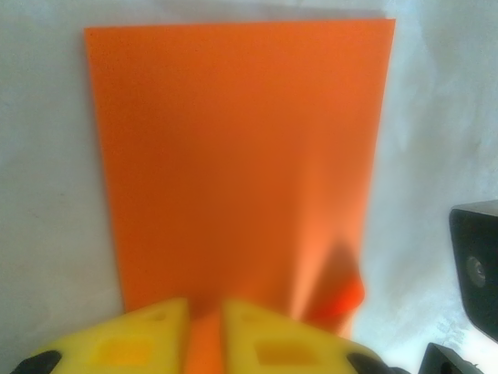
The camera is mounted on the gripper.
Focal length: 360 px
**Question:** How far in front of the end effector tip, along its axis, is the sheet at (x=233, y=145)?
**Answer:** Approximately 1.4 cm.

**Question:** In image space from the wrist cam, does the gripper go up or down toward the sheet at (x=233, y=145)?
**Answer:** That's a move up.

